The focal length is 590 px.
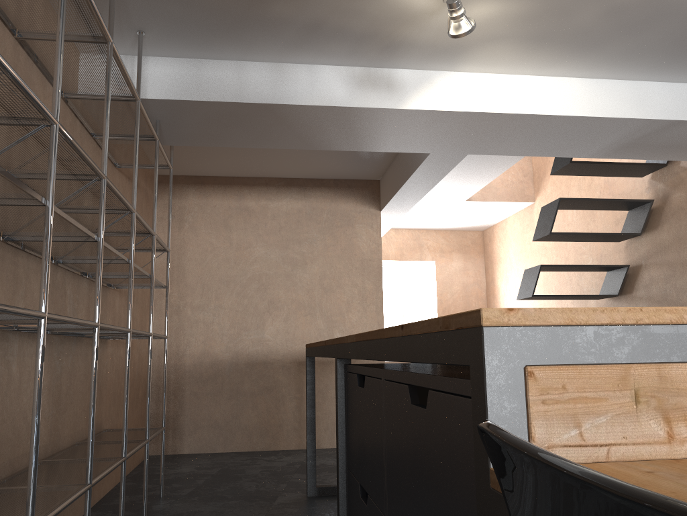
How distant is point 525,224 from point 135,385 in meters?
4.83

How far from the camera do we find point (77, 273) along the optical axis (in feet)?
10.3

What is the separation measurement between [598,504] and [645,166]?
503cm

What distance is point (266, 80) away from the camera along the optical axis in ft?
10.9

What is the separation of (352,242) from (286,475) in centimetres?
235

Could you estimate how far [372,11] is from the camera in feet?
9.41

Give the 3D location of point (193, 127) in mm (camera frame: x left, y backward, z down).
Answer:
(920, -3652, -789)

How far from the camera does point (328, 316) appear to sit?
5677 millimetres

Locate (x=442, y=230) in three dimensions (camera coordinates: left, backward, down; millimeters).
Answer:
(-1414, -8500, -380)

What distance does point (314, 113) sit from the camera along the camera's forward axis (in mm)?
3458

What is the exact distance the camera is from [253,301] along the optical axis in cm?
560

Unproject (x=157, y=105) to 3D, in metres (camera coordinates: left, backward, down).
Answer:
(1.03, -3.32, -0.84)

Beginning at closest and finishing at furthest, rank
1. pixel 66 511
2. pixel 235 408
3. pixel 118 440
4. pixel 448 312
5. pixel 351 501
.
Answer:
pixel 351 501 < pixel 66 511 < pixel 118 440 < pixel 235 408 < pixel 448 312

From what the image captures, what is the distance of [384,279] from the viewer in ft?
27.4

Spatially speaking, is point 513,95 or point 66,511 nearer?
point 66,511

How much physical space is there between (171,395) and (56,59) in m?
4.09

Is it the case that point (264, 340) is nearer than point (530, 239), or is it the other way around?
point (264, 340)

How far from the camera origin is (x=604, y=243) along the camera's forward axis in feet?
18.3

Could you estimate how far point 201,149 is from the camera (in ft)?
16.4

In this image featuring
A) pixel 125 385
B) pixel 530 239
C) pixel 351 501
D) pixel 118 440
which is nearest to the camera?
pixel 351 501

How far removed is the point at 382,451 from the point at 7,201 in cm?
127

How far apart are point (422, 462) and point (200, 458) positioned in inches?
170

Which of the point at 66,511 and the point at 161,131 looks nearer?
the point at 66,511
